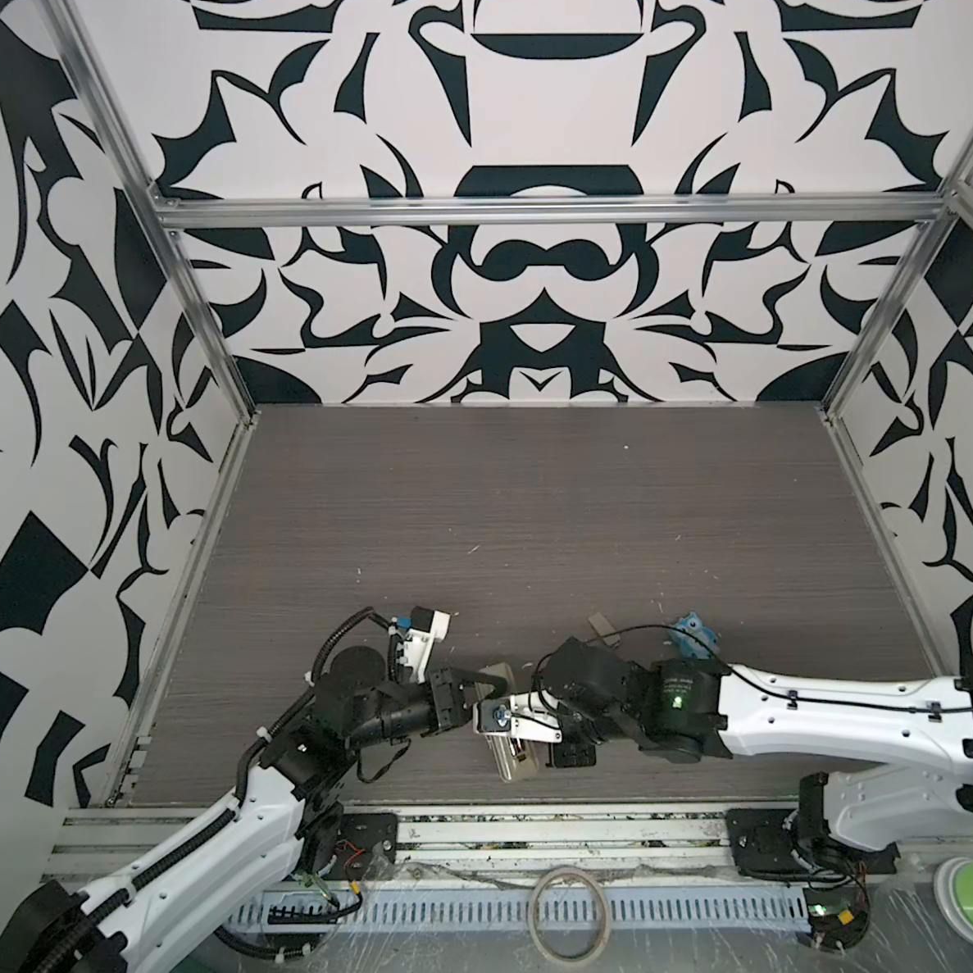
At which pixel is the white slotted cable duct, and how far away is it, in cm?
(723, 907), 72.1 cm
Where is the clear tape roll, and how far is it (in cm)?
(606, 917), 69.4 cm
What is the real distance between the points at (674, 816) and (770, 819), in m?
0.116
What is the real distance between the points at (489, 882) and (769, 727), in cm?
43.0
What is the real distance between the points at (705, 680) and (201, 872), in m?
0.446
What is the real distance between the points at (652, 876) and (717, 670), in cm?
35.9
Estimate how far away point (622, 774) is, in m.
0.810
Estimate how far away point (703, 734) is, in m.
0.530
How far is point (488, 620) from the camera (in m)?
0.949
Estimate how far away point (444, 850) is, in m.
0.764
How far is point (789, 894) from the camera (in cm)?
72.8
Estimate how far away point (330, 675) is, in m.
0.630
